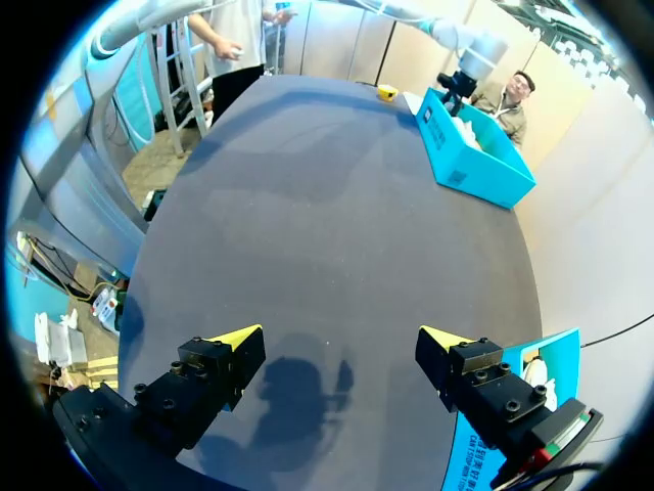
the dark table at (337, 235) distance from viewpoint:
37.9 centimeters
deeper of the surface at (231, 279) and the surface at (337, 238):
The surface at (337, 238)
sensor-to-surface at (373, 198) distance:
43.0 centimeters
the dark table at (337, 235) to the surface at (283, 224) dist:
9.9 centimeters
